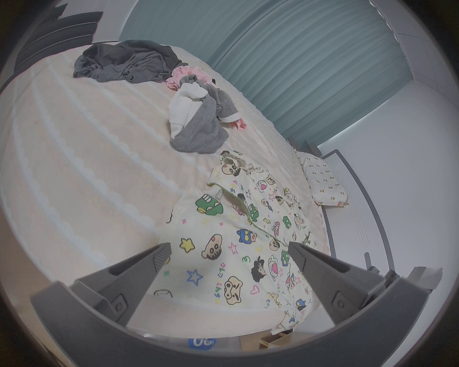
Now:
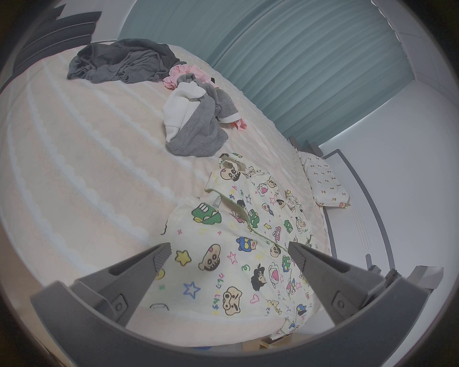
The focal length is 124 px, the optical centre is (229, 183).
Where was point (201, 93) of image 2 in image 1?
[203, 94]
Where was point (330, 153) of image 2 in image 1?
[329, 154]
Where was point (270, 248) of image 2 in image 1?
[269, 242]
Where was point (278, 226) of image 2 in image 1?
[277, 222]
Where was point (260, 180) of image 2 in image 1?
[260, 177]
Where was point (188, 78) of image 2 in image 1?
[191, 79]
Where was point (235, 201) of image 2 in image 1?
[236, 195]
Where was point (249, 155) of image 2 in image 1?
[249, 154]
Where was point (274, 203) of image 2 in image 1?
[273, 200]
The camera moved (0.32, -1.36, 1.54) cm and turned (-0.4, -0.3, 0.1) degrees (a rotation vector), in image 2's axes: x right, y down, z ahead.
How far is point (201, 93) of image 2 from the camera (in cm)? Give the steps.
Match in image 1: (203, 94)
Lens distortion: too large to triangulate
Estimated depth ≈ 26.1 cm
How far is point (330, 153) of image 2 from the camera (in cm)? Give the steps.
Match in image 1: (329, 154)
Lens distortion: too large to triangulate
Estimated depth ≈ 120.4 cm
